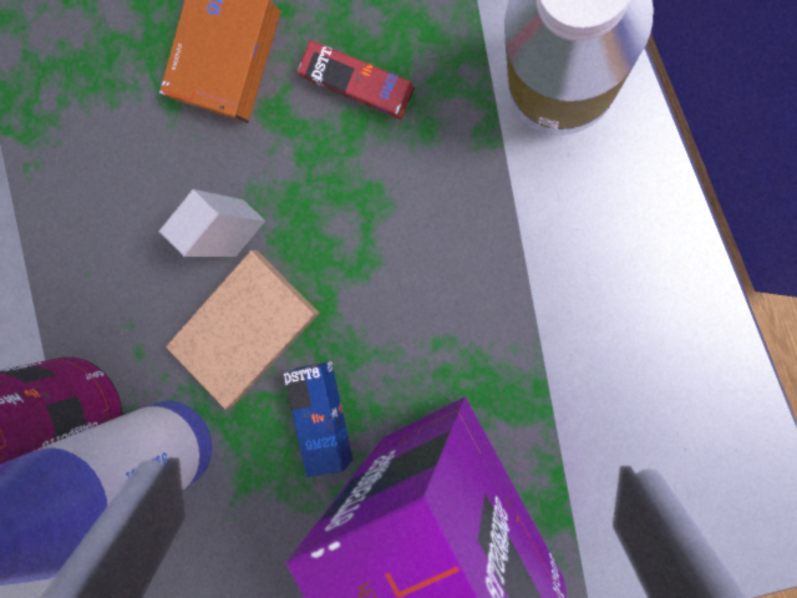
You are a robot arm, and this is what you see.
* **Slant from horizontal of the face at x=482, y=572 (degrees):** 90°
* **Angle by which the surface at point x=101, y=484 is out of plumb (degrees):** 1°
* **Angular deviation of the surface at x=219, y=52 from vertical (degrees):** 90°
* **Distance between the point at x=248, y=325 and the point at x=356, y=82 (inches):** 5 inches
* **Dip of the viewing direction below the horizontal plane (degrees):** 79°
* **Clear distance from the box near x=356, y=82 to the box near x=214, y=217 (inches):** 3 inches
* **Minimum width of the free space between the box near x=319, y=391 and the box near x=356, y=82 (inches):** 5 inches
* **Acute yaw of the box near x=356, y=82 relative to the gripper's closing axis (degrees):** 23°
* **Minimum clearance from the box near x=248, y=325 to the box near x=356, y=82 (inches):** 4 inches
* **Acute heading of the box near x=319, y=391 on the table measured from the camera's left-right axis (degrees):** 78°
